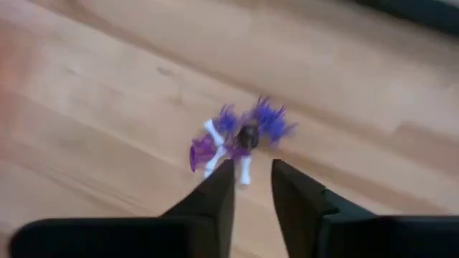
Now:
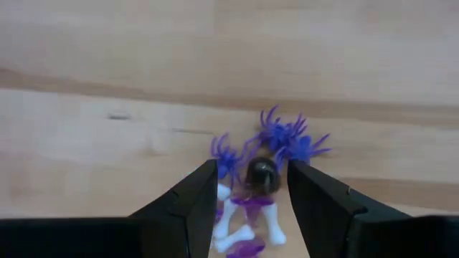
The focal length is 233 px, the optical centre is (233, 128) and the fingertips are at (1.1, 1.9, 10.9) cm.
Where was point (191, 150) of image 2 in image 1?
[206, 106]
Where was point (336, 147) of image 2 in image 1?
[300, 133]
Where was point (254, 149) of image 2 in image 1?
[248, 119]
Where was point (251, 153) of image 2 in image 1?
[245, 121]
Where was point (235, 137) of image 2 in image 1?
[238, 107]
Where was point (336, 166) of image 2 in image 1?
[296, 145]
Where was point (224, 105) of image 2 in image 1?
[237, 85]
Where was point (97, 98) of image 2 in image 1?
[152, 56]
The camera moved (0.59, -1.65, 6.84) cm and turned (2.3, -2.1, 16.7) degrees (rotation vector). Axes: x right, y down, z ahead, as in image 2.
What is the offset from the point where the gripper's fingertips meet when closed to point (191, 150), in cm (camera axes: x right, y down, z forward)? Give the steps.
In image 1: (206, 106)
Lens distortion: small
Without the rotation = (206, 106) rotated by (-2.3, 2.1, -16.7) degrees = (211, 123)
Parallax in y = 123 − 150 = -27 px
Pixels from centre = 123 − 128 = -5 px
Depth = (focal length × move down − pixels from centre × move ahead) ÷ parallax = (233 × (-1.65) − (-5) × 6.84) ÷ (-27) = (-384.45 − (-34.2)) ÷ (-27) = -350.25 ÷ (-27) = 13.0 cm
Right of the camera = (x − centre x) × depth ÷ focal length = (191 − 233) × 13.0 ÷ 233 = -2.3 cm
Down from the camera = (y − centre y) × depth ÷ focal length = (150 − 128) × 13.0 ÷ 233 = 1.2 cm
Offset = (right, down, depth) − fingertips = (-2.3, 1.2, 13.0) − (1.1, 1.9, 10.9) = (-3.4, -0.7, 2.1) cm
Would closing now pinch that exact spot? no
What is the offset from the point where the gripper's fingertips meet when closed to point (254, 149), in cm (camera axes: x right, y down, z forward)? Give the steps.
In image 1: (248, 119)
Lens distortion: small
Without the rotation = (248, 119) rotated by (-2.3, 2.1, -16.7) degrees = (255, 123)
Parallax in y = 123 − 149 = -26 px
Pixels from centre = 123 − 128 = -5 px
Depth = (focal length × move down − pixels from centre × move ahead) ÷ parallax = (233 × (-1.65) − (-5) × 6.84) ÷ (-26) = (-384.45 − (-34.2)) ÷ (-26) = -350.25 ÷ (-26) = 13.5 cm
Right of the camera = (x − centre x) × depth ÷ focal length = (254 − 233) × 13.5 ÷ 233 = 1.2 cm
Down from the camera = (y − centre y) × depth ÷ focal length = (149 − 128) × 13.5 ÷ 233 = 1.2 cm
Offset = (right, down, depth) − fingertips = (1.2, 1.2, 13.5) − (1.1, 1.9, 10.9) = (0.1, -0.7, 2.6) cm
Would closing now pinch that exact spot? no
